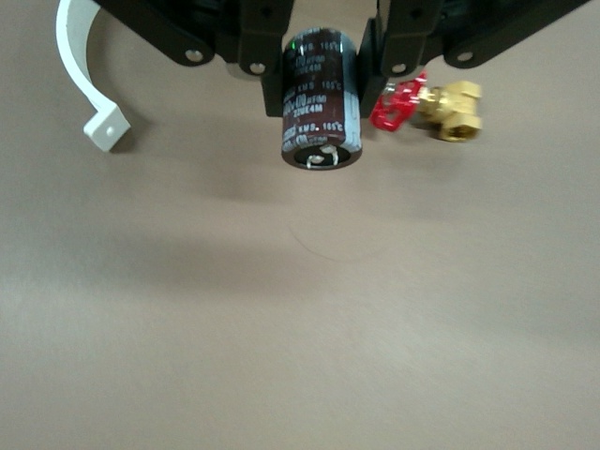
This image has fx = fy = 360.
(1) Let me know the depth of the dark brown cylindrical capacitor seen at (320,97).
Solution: 12.9 cm.
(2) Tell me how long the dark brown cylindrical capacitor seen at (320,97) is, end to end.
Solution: 5.3 cm.
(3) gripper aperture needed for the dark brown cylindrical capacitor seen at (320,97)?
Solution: 2.8 cm.
